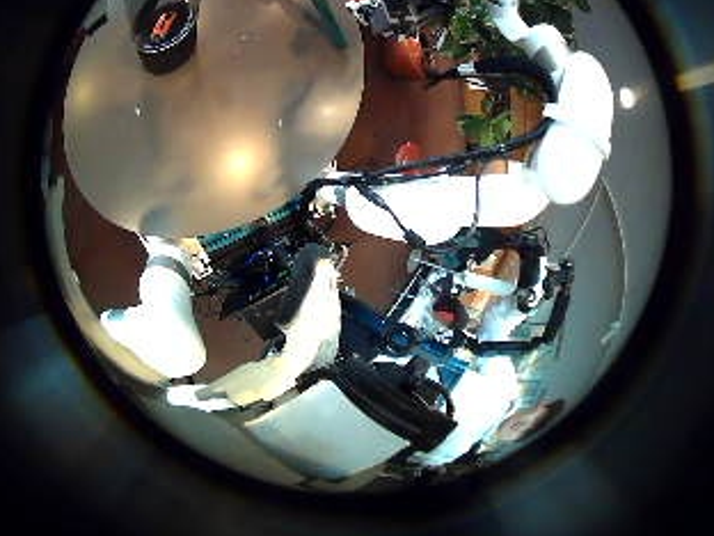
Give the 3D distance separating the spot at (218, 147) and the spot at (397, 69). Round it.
192 cm
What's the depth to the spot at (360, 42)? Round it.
21 cm
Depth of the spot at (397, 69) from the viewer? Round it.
88 cm
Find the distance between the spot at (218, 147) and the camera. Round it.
21 cm
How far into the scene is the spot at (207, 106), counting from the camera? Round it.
15 cm
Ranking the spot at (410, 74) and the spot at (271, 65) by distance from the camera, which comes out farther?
The spot at (410, 74)
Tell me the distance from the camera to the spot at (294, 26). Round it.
10 cm
